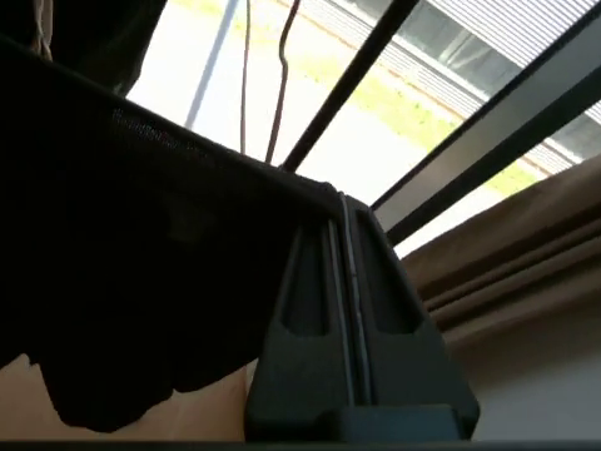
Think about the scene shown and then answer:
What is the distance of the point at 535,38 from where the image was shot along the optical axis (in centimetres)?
85.2

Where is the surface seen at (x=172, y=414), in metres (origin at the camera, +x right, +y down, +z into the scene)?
(-0.329, 0.483, 1.042)

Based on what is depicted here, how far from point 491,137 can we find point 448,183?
0.477 ft

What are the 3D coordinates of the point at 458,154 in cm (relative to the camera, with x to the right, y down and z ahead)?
(39.4, -17.7, 100.7)

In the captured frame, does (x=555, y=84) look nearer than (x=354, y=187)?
Yes

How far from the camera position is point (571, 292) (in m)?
0.889

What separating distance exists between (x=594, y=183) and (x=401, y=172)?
1.697 feet

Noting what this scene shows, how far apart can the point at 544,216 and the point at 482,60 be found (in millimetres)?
378

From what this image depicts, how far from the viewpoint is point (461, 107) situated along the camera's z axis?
3.351ft

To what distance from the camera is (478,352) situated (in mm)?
1310

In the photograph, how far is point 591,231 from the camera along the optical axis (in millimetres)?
830

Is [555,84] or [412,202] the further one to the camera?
[412,202]

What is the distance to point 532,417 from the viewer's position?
107.8 centimetres

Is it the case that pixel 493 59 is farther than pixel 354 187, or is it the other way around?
pixel 354 187

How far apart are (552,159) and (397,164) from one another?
1.314 ft

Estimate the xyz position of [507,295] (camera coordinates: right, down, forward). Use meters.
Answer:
(0.524, 0.175, 1.022)

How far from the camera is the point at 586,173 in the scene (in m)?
0.832

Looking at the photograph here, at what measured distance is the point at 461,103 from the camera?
101.5 centimetres

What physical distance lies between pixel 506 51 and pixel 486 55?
41 mm

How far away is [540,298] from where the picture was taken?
947 millimetres

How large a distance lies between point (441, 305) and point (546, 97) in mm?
632
